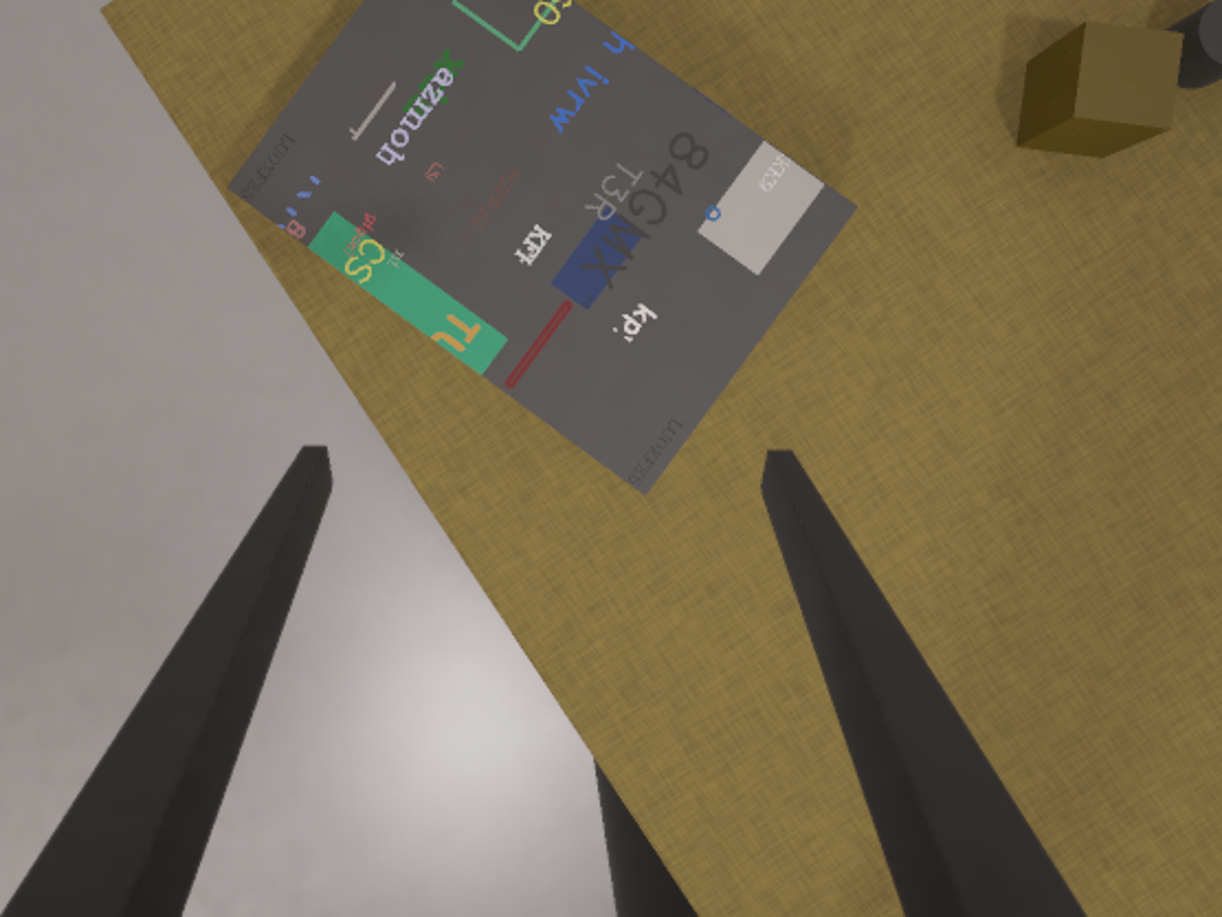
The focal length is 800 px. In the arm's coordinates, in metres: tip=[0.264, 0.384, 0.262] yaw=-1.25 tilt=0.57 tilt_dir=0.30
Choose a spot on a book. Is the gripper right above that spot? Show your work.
Book: pixel (541, 199)
Spot straight below the gripper: (542, 425)
Offset right in the picture ≈ 0.000 m
Offset up in the picture ≈ 0.089 m
Picture right, in the arm's axes = (cos(yaw), sin(yaw)) = (cos(-1.25), sin(-1.25)) = (0.315, -0.949)
Picture up, in the arm's axes = (-sin(yaw), cos(yaw)) = (0.949, 0.315)
Move = offset right × picture right + offset up × picture up = 0.000 × (0.315, -0.949) + 0.089 × (0.949, 0.315) = (0.084, 0.028) m
Target = tip + move = (0.264, 0.384) + (0.084, 0.028) = (0.348, 0.412) m
Length of the move = √(0.084² + 0.028²) = 0.089 m
Lined up (within 0.02 m)? 0.089 ≥ 0.02, so no
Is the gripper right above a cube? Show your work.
Cube: pixel (1100, 91)
Spot straight below the gripper: (542, 425)
Offset right in the picture ≈ 0.210 m
Offset up in the picture ≈ 0.127 m
Picture right, in the arm's axes = (cos(yaw), sin(yaw)) = (cos(-1.25), sin(-1.25)) = (0.315, -0.949)
Picture up, in the arm's axes = (-sin(yaw), cos(yaw)) = (0.949, 0.315)
Move = offset right × picture right + offset up × picture up = 0.210 × (0.315, -0.949) + 0.127 × (0.949, 0.315) = (0.187, -0.159) m
Target = tip + move = (0.264, 0.384) + (0.187, -0.159) = (0.451, 0.225) m
Length of the move = √(0.187² + (-0.159)²) = 0.245 m
Lined up (within 0.02 m)? 0.245 ≥ 0.02, so no
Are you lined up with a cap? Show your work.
Cap: pixel (1205, 45)
Spot straight below the gripper: (542, 425)
Offset right in the picture ≈ 0.261 m
Offset up in the picture ≈ 0.151 m
Picture right, in the arm's axes = (cos(yaw), sin(yaw)) = (cos(-1.25), sin(-1.25)) = (0.315, -0.949)
Picture up, in the arm's axes = (-sin(yaw), cos(yaw)) = (0.949, 0.315)
Move = offset right × picture right + offset up × picture up = 0.261 × (0.315, -0.949) + 0.151 × (0.949, 0.315) = (0.226, -0.200) m
Target = tip + move = (0.264, 0.384) + (0.226, -0.200) = (0.490, 0.184) m
Length of the move = √(0.226² + (-0.200)²) = 0.302 m
Lined up (within 0.02 m)? 0.302 ≥ 0.02, so no
